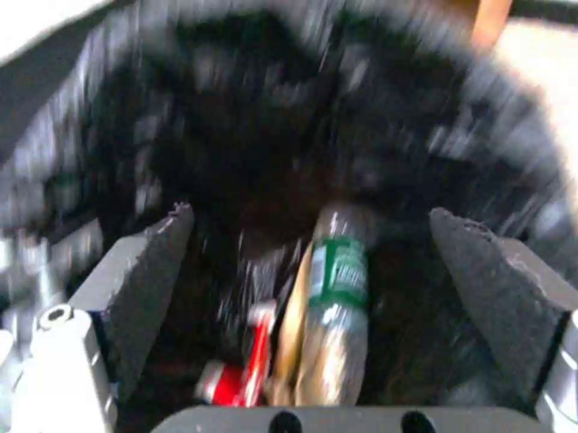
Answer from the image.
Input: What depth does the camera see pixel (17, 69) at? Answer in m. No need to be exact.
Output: In camera coordinates, pixel (17, 69) has a depth of 0.40 m.
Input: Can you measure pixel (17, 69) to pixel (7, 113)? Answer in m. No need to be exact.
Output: The distance from pixel (17, 69) to pixel (7, 113) is 0.05 m.
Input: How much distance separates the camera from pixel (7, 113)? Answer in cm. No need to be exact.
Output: Seen from the camera, pixel (7, 113) lies at a depth of 41 cm.
